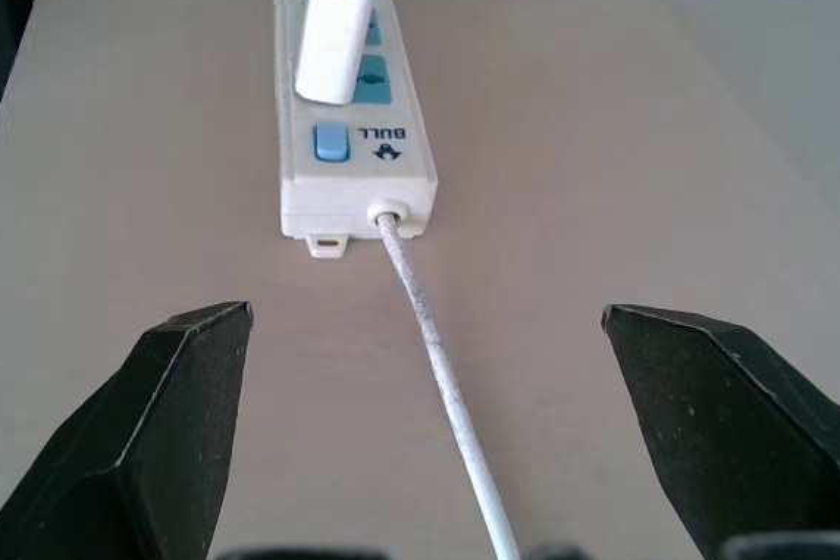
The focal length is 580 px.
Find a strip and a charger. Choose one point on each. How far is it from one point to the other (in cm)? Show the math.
Strip: pixel (350, 162), depth ≈ 21.5 cm
Charger: pixel (332, 41), depth ≈ 21.3 cm
Difference across the image ≈ 4.5 cm
Depth difference = 21.5 - 21.3 = 0.2 cm
Straight-line distance = sqrt(difference across the image^2 + depth difference^2) = sqrt(4.5^2 + 0.2^2) = 4.5 cm
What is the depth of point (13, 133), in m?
0.257
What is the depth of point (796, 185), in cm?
33.6
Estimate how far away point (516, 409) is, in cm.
21.0
